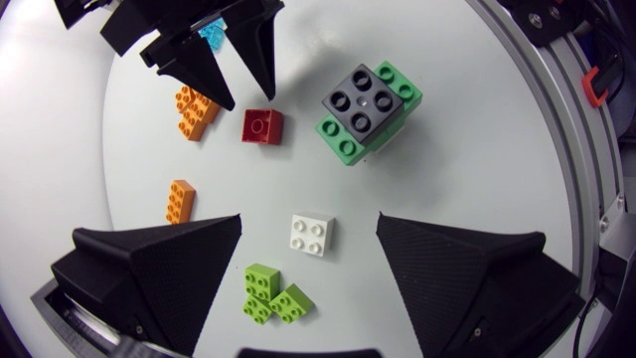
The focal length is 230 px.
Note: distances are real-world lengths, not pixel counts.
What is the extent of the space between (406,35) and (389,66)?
0.09 meters

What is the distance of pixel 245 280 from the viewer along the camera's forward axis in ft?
0.67

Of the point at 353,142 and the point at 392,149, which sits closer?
the point at 353,142

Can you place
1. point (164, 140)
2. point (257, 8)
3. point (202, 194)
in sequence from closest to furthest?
1. point (257, 8)
2. point (202, 194)
3. point (164, 140)

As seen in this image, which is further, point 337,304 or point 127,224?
point 127,224

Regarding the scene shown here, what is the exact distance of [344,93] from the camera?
0.363 feet

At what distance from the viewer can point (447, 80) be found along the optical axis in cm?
15.3

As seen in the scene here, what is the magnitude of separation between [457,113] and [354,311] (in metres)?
0.20

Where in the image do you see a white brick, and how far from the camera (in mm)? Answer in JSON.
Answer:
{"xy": [313, 235], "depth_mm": 176}

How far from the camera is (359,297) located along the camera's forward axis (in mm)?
178

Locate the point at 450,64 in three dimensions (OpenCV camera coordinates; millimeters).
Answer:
(122, -83, 151)

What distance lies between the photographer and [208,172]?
259 millimetres

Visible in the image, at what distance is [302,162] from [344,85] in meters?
0.10

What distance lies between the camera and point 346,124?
111 millimetres

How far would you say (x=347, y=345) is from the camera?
0.588 feet

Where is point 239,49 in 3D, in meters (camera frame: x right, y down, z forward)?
(-0.047, -0.079, 0.139)

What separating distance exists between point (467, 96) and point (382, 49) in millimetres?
86

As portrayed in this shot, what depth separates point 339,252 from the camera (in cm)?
18.9
